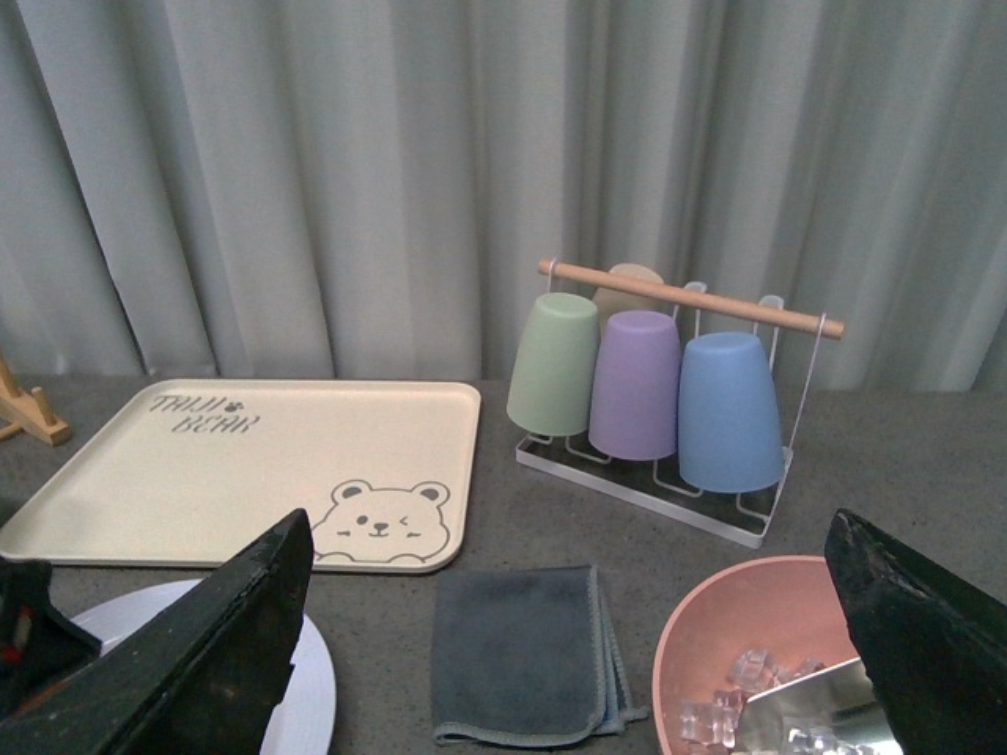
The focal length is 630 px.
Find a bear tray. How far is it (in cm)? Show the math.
Pixel: (236, 456)
Edges: (58, 470), (469, 479)
Size in pixels = √((469 - 58)² + (479 - 470)²) = 411 px
Real size ≈ 38.8 cm
Distance from the camera = focal length × real size / size in pixels = 630 × 38.8 / 411 = 59.5 cm
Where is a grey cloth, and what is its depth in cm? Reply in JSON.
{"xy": [527, 653], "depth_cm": 41.4}
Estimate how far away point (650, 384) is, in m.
0.49
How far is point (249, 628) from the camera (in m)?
0.08
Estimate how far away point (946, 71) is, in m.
0.56
